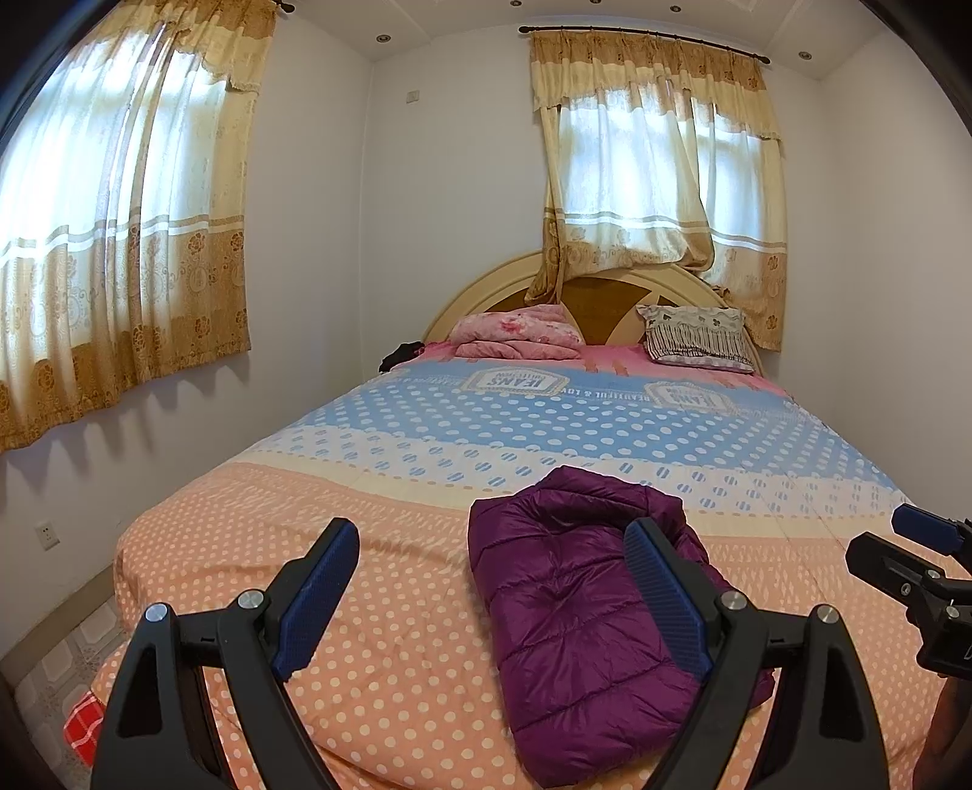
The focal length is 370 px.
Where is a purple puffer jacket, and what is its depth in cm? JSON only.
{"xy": [595, 692], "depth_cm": 20.4}
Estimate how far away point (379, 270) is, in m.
2.142
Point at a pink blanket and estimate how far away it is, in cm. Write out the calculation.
Pixel: (531, 333)
Endpoints: (451, 332), (578, 332)
Span in the image = 578 - 451 = 127 px
Actual span: about 55.4 cm
Distance from the camera = focal length * actual span / span in the image = 370 * 55.4 / 127 = 161.4 cm
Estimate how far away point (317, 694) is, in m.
0.238
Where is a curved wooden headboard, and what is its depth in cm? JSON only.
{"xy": [602, 300], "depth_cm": 181.3}
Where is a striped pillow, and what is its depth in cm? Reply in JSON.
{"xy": [680, 335], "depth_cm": 155.6}
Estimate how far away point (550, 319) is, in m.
1.706
